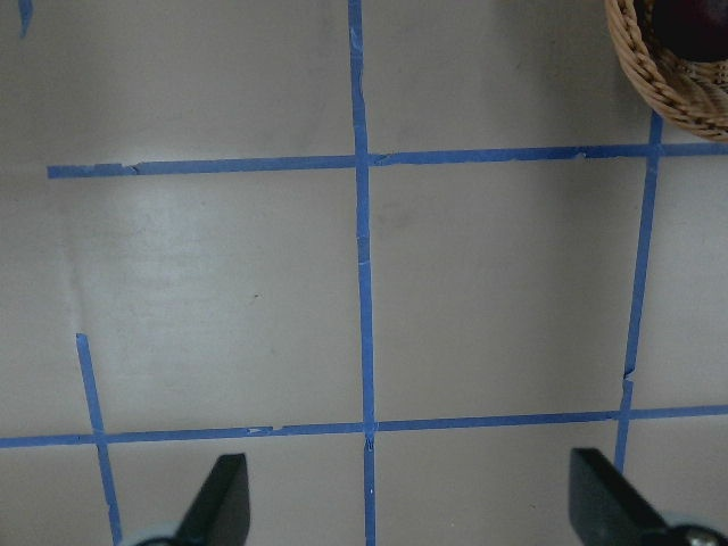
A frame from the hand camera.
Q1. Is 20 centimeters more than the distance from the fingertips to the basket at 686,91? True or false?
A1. False

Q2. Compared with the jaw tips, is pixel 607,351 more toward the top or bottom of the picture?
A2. Top

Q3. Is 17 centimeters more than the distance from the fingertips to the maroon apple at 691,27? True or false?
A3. False

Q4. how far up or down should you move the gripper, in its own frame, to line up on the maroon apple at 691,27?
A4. Up by 19.6 centimeters

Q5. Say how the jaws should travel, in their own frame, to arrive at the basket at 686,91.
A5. Right by 21.8 centimeters, then up by 16.3 centimeters, then forward by 23.9 centimeters

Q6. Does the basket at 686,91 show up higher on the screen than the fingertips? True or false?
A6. True

